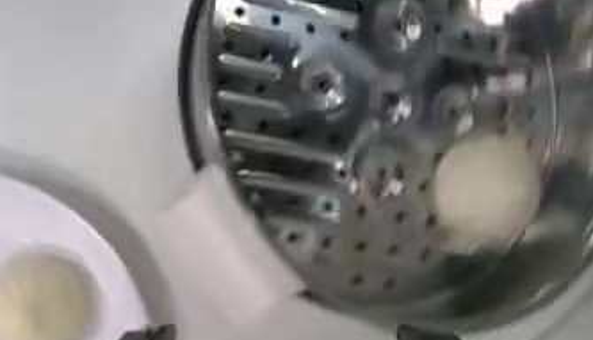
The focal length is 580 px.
quick check: point (588, 155) or point (170, 6) closer to cam?
Answer:
Point (588, 155)
How far back from the lens is point (289, 9)? Roughly is fine. Say it as you would aloud.
Answer:
Thirty-nine centimetres
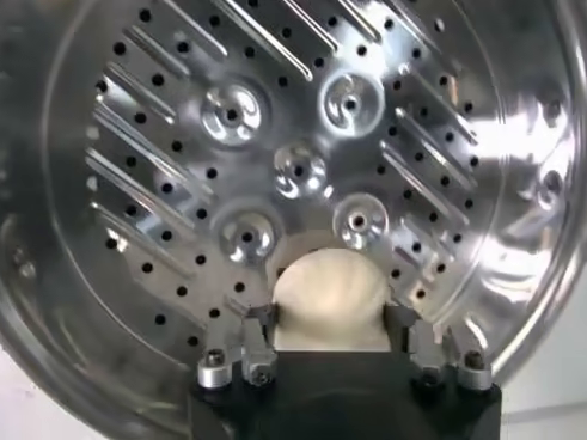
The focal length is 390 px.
How far back from the lens is point (234, 141)? Roughly is fine. Say it as you would aloud.
Answer:
Twenty-four centimetres
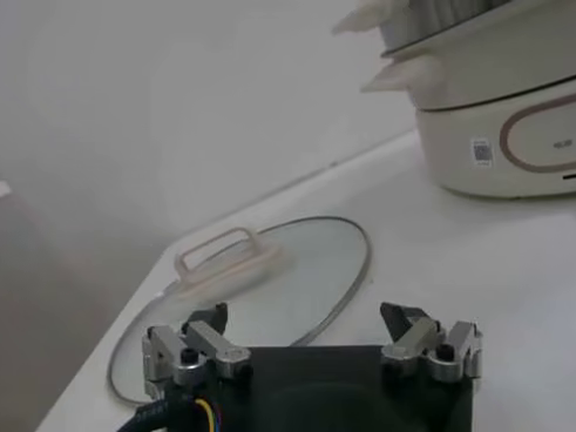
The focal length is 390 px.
How far back from the lens is point (94, 47)? Roughly is fine. Say it as you would aloud.
Answer:
Sixty-two centimetres
